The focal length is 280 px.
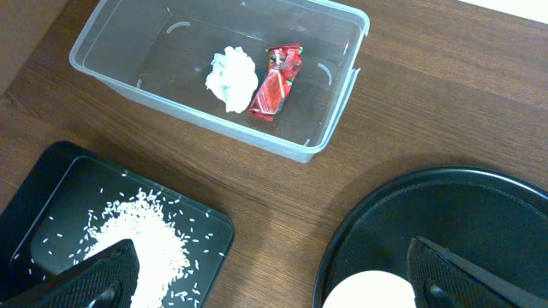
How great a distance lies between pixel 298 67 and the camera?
15.34 inches

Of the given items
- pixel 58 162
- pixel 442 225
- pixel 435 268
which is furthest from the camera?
pixel 58 162

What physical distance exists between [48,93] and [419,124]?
0.56 meters

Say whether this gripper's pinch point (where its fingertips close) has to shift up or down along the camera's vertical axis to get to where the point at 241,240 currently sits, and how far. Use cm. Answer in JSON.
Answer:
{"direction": "down", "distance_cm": 7.6}

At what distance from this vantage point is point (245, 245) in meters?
0.35

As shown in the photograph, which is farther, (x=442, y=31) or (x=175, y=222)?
(x=442, y=31)

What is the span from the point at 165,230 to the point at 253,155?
0.15m

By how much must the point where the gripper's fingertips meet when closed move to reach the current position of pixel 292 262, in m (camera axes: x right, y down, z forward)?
(0.023, 0.100, 0.249)

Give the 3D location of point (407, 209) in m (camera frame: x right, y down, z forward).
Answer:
(0.170, 0.069, 0.353)

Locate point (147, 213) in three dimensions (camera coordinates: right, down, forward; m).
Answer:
(-0.165, 0.077, 0.361)

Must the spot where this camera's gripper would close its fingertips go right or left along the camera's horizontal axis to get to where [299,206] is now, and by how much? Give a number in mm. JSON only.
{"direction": "right", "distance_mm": 33}

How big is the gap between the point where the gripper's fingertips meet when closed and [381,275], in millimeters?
250

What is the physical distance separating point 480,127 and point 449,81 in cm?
7.9

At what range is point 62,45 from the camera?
1.467 ft

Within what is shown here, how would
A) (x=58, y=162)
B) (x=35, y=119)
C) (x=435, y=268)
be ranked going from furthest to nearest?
(x=35, y=119) → (x=58, y=162) → (x=435, y=268)

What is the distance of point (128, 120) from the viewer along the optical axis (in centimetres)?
40.6

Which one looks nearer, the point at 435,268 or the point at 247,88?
the point at 435,268

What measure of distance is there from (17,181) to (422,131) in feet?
1.88

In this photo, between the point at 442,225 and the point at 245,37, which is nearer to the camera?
the point at 442,225

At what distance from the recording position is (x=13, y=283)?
0.34 metres

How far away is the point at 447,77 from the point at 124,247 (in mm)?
465

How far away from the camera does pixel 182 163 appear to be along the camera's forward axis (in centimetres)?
38.4

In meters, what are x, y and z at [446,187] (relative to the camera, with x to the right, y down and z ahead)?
(0.224, 0.043, 0.359)

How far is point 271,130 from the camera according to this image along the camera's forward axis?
0.39 meters

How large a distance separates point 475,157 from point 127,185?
47.2 centimetres

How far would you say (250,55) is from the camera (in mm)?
424

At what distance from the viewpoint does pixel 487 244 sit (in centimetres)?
33.8
